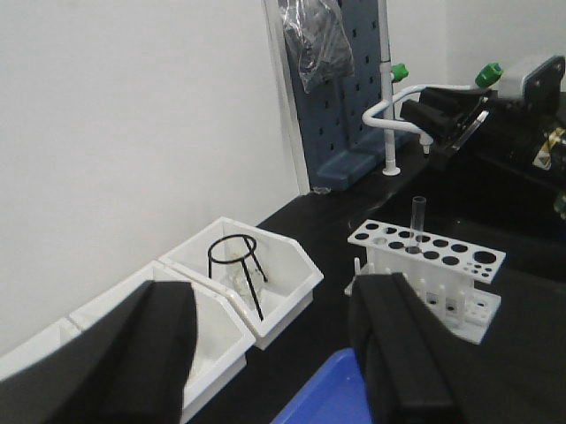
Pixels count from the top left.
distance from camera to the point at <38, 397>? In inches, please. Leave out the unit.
2.6
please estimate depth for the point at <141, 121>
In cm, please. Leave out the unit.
75.2
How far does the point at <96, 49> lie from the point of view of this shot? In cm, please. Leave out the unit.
67.5
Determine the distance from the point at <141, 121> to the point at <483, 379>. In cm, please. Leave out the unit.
74.1
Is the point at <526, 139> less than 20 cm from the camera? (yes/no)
No
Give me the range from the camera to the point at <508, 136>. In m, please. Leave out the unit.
0.450
